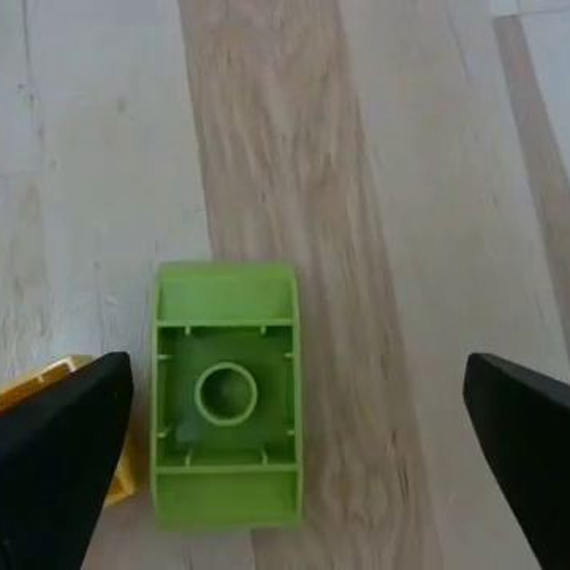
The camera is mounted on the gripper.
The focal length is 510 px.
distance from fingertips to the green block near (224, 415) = 20 millimetres.
